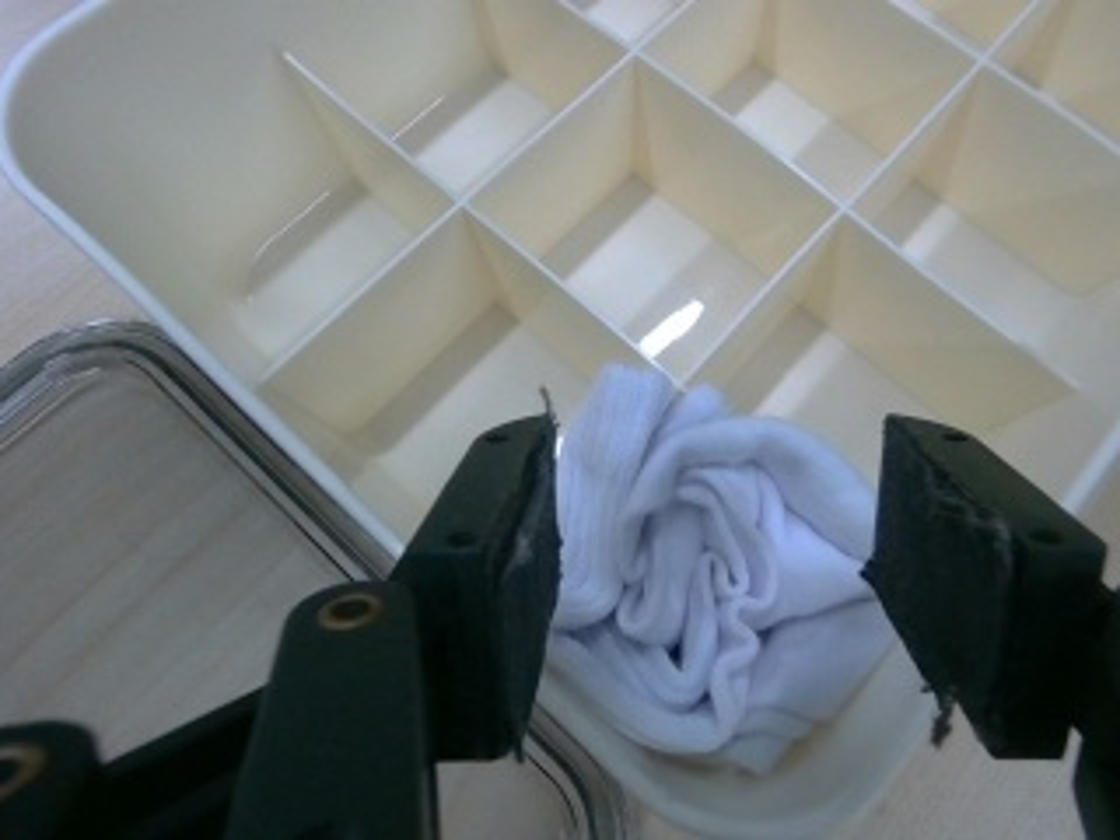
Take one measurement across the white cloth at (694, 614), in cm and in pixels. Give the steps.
Real span ≈ 6.1 cm
Endpoints: (640, 741), (779, 420)
Apparent span = sqrt((779 - 640)^2 + (741 - 420)^2) = 350 px
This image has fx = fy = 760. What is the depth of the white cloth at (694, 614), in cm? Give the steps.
Distance = focal length * real span / apparent span = 760 * 6.1 / 350 = 13.2 cm
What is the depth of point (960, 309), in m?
0.17
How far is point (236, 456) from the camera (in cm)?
19.8
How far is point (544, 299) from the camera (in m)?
0.18
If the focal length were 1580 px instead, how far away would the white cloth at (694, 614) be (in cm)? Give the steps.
Distance = focal length * real span / apparent span = 1580 * 6.1 / 350 = 27.5 cm
